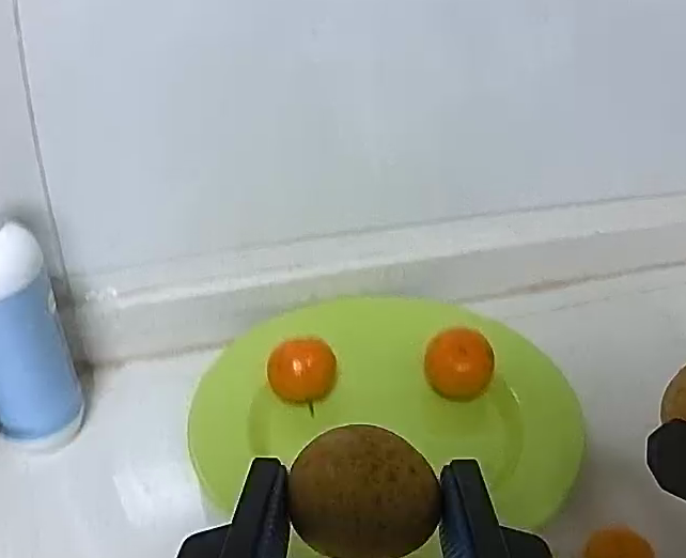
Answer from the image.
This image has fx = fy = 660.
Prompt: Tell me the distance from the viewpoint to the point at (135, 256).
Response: Roughly 41.4 centimeters.

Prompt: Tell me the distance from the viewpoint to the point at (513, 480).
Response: Roughly 32.4 centimeters.

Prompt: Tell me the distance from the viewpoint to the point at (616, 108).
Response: Roughly 45.9 centimeters.

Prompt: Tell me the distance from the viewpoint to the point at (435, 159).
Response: Roughly 44.1 centimeters.

